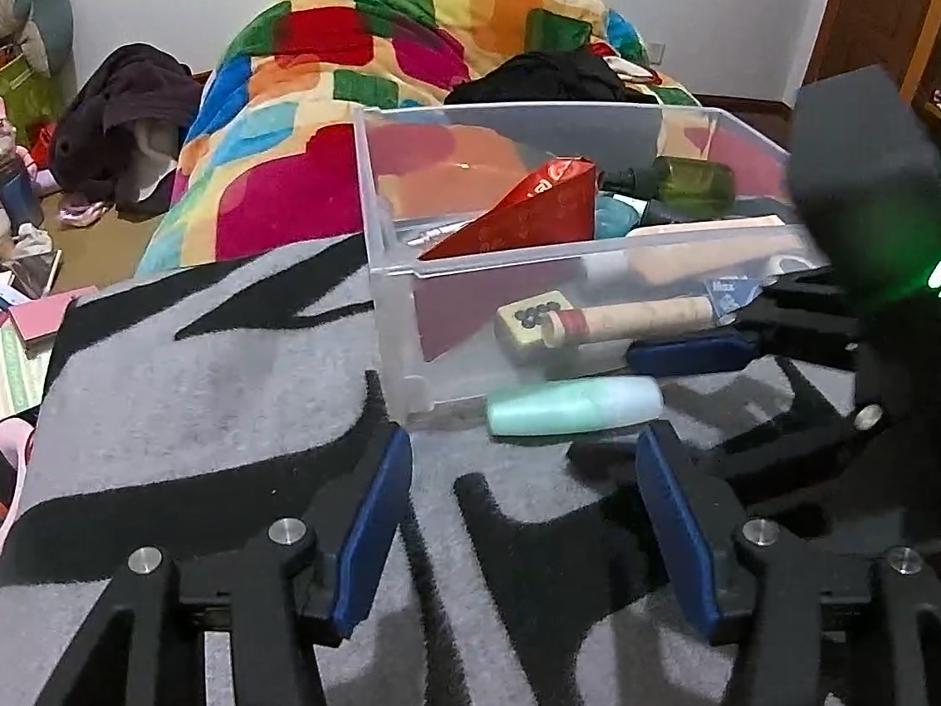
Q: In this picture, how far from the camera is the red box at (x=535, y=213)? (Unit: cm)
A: Approximately 23 cm.
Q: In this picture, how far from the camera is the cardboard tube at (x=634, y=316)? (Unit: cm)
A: Approximately 20 cm.
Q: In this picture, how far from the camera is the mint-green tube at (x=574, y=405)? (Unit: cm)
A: Approximately 20 cm.
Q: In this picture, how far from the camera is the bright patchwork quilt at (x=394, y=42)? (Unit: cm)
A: Approximately 71 cm.
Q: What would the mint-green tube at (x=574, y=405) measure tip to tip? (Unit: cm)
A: Approximately 7 cm.
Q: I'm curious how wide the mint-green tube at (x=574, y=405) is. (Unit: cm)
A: Approximately 2 cm.
